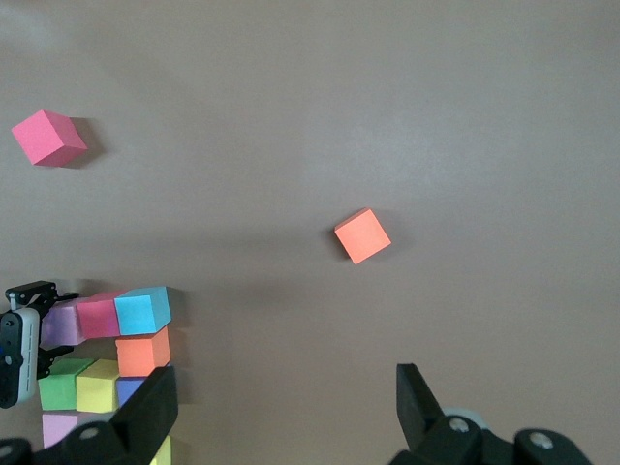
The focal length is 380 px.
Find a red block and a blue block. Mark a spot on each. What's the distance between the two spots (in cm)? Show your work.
Red block: pixel (98, 317), depth: about 57.8 cm
Blue block: pixel (142, 309), depth: about 57.8 cm
Gap across the image: about 7.1 cm
Depth gap = 57.8 - 57.8 = 0.0 cm
Distance = sqrt(gap across the image^2 + depth gap^2) = sqrt(7.1^2 + 0.0^2) = 7.1 cm
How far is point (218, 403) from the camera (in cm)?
65.7
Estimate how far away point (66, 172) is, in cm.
61.9
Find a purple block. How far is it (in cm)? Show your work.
Pixel: (61, 329)
Edges: (63, 301), (63, 344)
Apparent size = 344 - 301 = 43 px
Physical size: about 6.5 cm
Distance = focal length * physical size / apparent size = 380 * 6.5 / 43 = 57.4 cm
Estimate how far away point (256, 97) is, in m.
0.592
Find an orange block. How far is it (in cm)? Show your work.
Pixel: (362, 236)
Edges: (351, 217), (373, 254)
Apparent size = sqrt((373 - 351)^2 + (254 - 217)^2) = 43 px
Physical size: about 6.3 cm
Distance = focal length * physical size / apparent size = 380 * 6.3 / 43 = 55.7 cm
